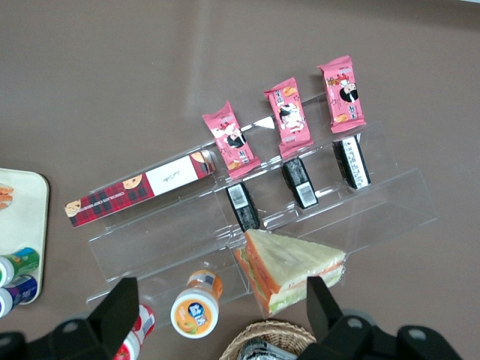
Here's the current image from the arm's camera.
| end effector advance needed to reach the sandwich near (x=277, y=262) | 0.172 m |
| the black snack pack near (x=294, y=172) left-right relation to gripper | right |
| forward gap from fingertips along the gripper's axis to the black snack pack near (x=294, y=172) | 0.262 m |
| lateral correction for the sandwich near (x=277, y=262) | right |
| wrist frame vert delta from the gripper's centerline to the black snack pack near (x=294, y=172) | 0.032 m up |
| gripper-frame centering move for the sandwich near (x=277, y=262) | 0.049 m right, 0.064 m down |
